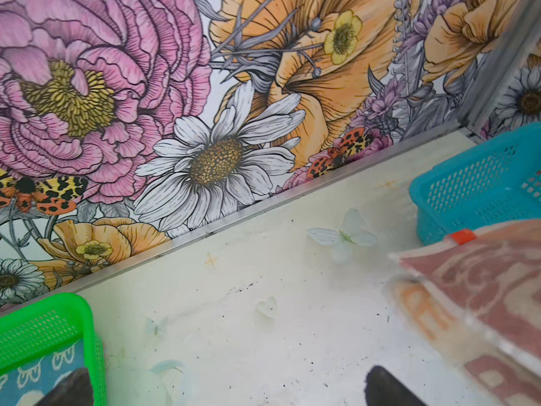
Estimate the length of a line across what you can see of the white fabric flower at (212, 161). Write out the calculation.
Actual size ≈ 33.2 cm
Opposite edges: (134, 204), (304, 112)
Apparent size = √((304 - 134)² + (204 - 112)²) = 193 px
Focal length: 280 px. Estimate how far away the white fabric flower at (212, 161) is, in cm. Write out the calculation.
Depth = focal length × actual size / apparent size = 280 × 33.2 / 193 = 48.2 cm
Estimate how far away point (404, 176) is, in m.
0.55
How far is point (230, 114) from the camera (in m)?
0.43
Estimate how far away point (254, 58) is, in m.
0.38
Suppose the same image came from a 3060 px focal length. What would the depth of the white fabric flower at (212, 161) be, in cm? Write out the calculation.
Depth = focal length × actual size / apparent size = 3060 × 33.2 / 193 = 526.4 cm
